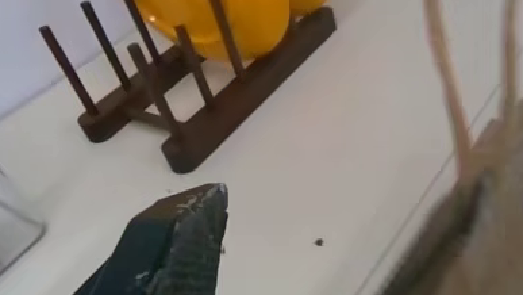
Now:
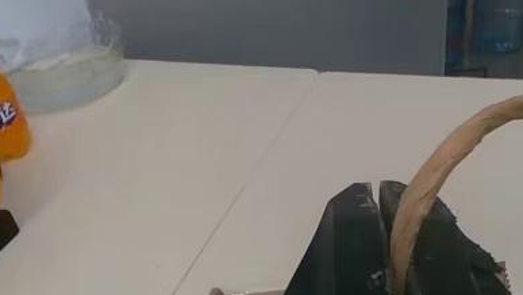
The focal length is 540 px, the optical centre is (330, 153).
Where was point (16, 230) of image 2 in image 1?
[335, 27]
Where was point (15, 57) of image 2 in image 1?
out of view
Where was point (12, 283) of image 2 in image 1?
[342, 65]
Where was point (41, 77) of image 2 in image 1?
out of view
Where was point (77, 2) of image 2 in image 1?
out of view
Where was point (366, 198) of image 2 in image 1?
on the gripper
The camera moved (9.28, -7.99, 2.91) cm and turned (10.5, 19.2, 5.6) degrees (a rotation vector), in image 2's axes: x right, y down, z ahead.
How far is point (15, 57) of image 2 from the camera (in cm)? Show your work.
In image 1: out of view, so can't triangulate
Depth ≈ 66.1 cm
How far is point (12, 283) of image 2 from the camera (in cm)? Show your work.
In image 1: (342, 65)
Lens distortion: small
Without the rotation = (342, 65) rotated by (-10.5, -19.2, -5.6) degrees = (152, 172)
Shift in x = 152 - 12 = 140 px
Pixels from centre = 152 - 330 = -178 px
Depth = (focal length · move right - pixels from centre · move ahead) / shift = (540 · 9.28 - (-178) · 2.91) / 140 = (5011.2 - (-517.98)) / 140 = 5529.18 / 140 = 39.5 cm
